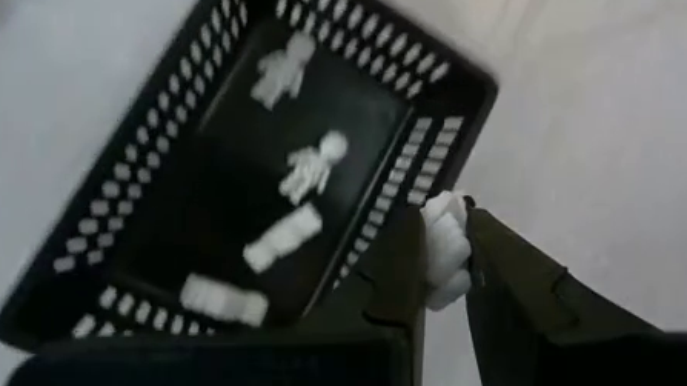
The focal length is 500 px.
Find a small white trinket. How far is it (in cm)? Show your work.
Position in the image: (283, 63)
Opposite edges: (267, 109), (295, 34)
Span in the image = sqrt((295 - 267)**2 + (109 - 34)**2) = 80 px
True span ~ 3.5 cm
Depth = focal length * true span / span in the image = 500 * 3.5 / 80 = 21.9 cm
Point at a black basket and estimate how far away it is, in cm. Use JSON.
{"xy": [177, 185], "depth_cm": 20.6}
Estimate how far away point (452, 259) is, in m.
0.103
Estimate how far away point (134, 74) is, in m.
0.209
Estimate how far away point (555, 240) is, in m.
0.271
